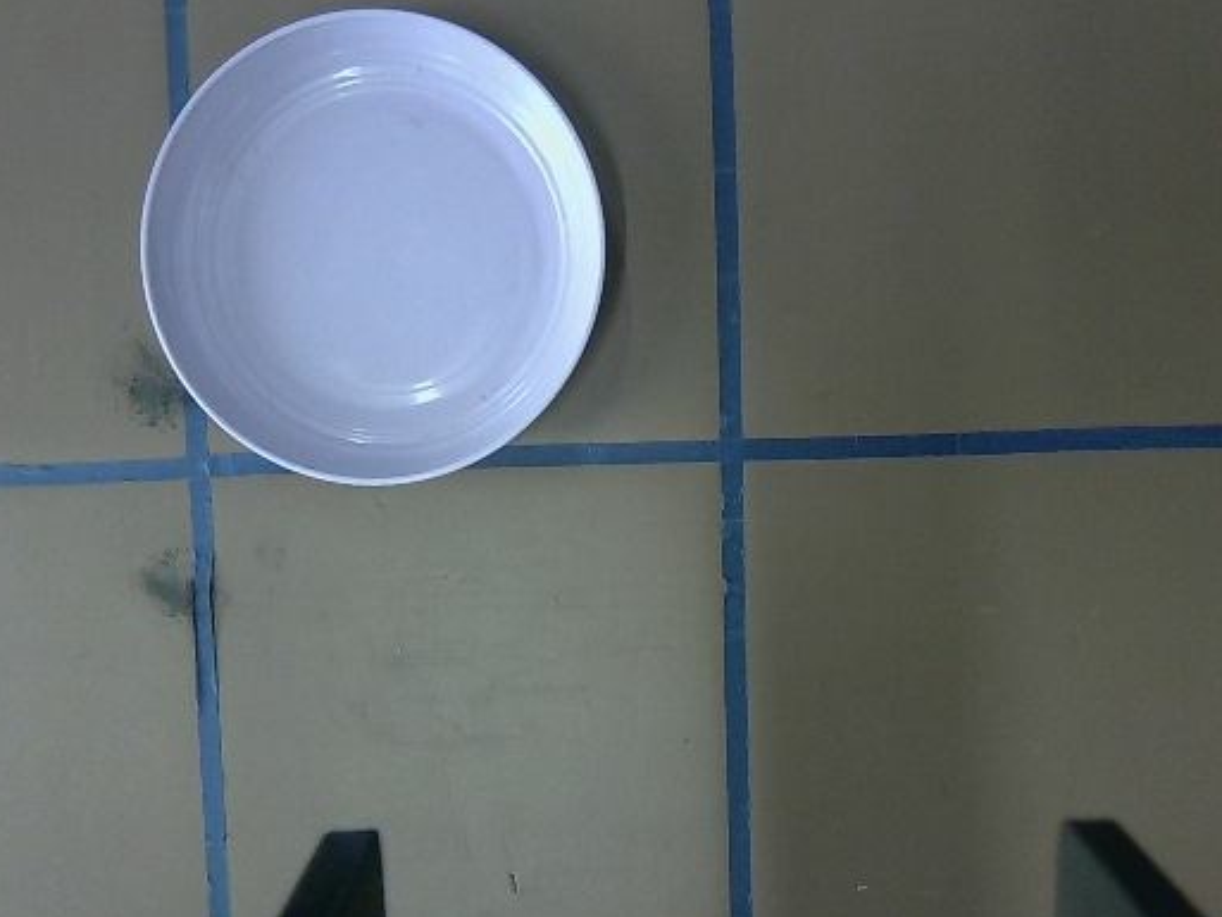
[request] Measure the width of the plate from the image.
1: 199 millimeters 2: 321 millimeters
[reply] 1
